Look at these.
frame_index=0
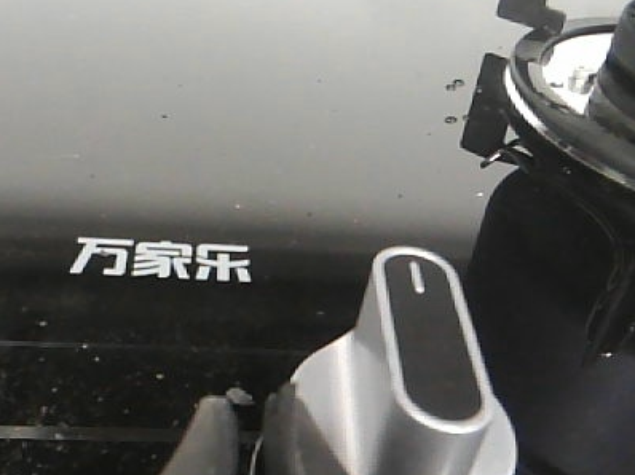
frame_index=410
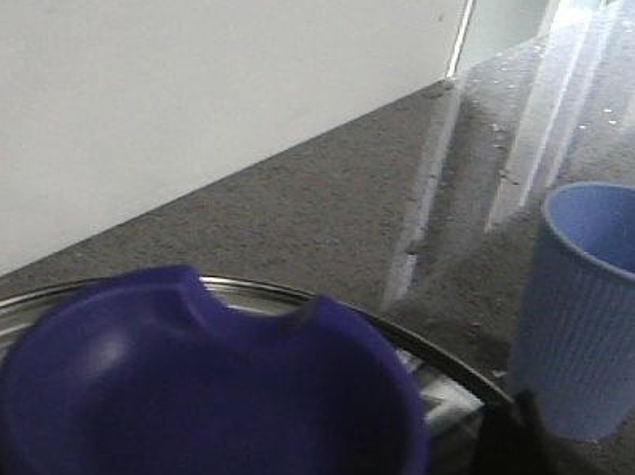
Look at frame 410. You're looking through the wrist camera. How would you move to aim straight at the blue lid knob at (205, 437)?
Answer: Adjust 0.7cm to the left and 0.4cm up.
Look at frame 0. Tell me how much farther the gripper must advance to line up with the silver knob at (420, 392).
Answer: Looks like 0.7cm.
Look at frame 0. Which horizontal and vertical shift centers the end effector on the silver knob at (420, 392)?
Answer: Jog 2.6cm to the right and 0.6cm up.
